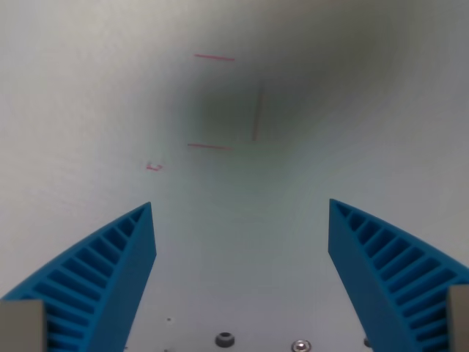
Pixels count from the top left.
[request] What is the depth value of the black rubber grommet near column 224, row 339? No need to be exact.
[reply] 16 inches.
